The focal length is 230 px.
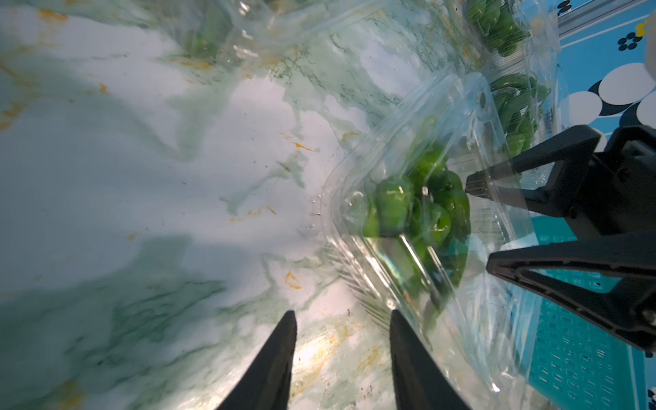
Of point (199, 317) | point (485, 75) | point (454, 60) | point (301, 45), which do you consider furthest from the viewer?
point (485, 75)

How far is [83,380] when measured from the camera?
0.264 feet

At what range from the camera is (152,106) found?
9.9 centimetres

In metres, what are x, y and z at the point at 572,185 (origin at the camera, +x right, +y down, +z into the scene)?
(0.169, -0.004, 0.166)

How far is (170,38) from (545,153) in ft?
0.759

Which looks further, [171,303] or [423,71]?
[423,71]

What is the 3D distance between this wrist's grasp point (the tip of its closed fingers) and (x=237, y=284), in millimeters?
54

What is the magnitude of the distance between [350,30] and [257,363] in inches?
7.79

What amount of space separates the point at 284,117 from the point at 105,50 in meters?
0.076

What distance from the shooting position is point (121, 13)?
0.094 meters

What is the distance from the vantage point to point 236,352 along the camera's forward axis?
11.1cm

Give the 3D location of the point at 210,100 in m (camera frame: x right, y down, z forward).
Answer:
(-0.063, -0.042, 0.113)

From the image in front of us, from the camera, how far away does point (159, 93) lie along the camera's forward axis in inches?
3.95

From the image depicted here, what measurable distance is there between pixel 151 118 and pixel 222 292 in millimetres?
79

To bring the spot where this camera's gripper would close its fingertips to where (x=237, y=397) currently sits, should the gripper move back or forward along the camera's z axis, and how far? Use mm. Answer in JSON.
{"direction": "back", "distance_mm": 38}

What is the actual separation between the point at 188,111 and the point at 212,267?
0.226 ft

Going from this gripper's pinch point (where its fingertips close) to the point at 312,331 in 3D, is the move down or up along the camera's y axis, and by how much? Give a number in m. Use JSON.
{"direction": "down", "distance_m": 0.026}

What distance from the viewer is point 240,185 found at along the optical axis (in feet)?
0.387

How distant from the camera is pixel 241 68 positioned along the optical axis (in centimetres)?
12.3

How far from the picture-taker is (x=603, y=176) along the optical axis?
161mm

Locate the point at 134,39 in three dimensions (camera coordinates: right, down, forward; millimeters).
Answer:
(-87, -60, 97)

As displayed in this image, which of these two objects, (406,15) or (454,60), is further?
(454,60)

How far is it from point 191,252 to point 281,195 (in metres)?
0.049

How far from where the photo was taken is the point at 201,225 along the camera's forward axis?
10.6 centimetres

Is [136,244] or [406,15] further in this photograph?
[406,15]

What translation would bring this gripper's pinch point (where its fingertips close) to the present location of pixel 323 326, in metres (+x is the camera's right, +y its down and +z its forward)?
(-0.010, 0.026, 0.045)

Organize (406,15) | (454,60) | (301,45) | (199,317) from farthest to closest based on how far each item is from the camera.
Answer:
(454,60) → (406,15) → (301,45) → (199,317)
